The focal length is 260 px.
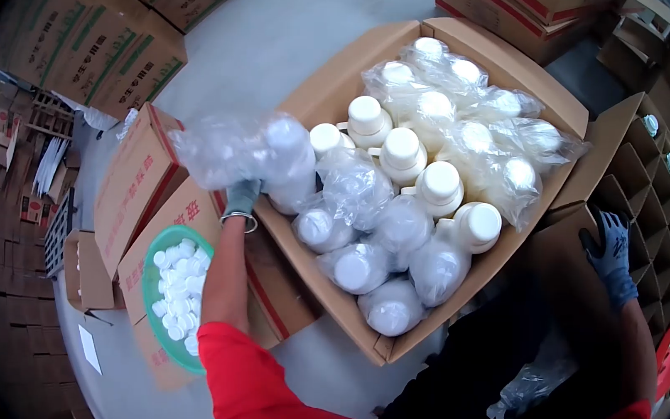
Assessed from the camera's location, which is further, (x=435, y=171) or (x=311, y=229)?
(x=311, y=229)

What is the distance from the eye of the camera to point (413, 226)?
480mm

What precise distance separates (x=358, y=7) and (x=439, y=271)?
123.2 centimetres

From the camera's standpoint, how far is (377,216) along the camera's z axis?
1.782ft

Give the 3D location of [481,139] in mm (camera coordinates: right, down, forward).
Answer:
(313, -148, 464)

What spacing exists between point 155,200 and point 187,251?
0.338 meters

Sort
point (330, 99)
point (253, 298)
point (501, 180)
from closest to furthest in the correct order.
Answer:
point (501, 180) < point (253, 298) < point (330, 99)

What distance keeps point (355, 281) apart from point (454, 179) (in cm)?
29.3

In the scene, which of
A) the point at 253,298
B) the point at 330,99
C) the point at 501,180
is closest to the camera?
the point at 501,180

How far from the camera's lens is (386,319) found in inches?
17.62

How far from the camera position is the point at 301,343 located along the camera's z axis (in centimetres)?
74.1

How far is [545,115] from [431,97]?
29.2 centimetres

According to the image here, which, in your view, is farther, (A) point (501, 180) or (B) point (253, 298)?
(B) point (253, 298)

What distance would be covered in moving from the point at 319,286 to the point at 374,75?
521 millimetres

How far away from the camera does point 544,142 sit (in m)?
0.389

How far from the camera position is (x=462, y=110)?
1.644ft

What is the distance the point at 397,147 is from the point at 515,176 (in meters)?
0.264

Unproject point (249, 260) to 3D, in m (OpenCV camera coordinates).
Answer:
(-0.219, 0.130, 0.620)

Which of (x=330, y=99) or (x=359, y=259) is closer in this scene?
(x=359, y=259)

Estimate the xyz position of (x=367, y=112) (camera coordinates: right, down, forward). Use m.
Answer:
(0.076, -0.226, 0.565)

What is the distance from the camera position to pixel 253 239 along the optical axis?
71.1 cm

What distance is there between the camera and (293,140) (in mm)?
457

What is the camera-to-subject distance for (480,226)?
0.447 metres
